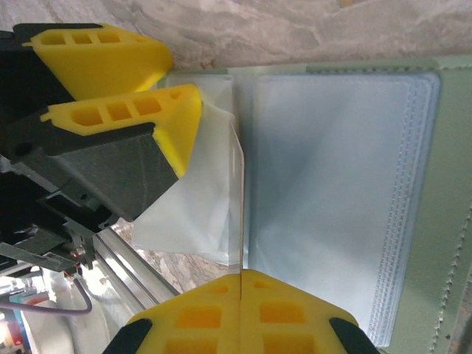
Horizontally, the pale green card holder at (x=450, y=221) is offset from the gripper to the right.
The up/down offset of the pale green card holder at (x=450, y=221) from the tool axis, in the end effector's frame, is 23 millimetres up.
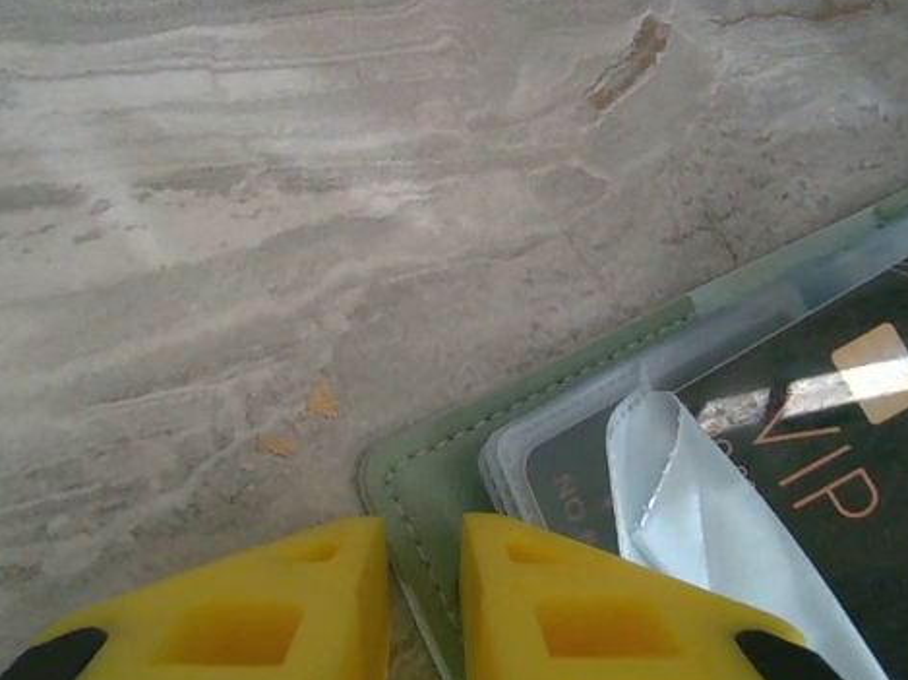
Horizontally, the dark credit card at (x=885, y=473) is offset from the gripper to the right.
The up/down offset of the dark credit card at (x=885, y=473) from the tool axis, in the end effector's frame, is 2 millimetres up.
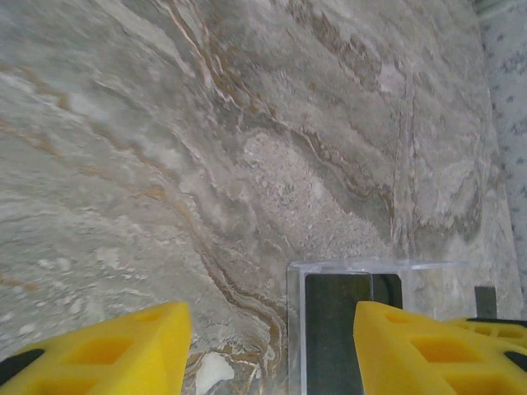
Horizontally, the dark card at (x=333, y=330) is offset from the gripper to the right.
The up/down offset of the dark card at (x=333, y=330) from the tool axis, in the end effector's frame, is 83 millimetres down.
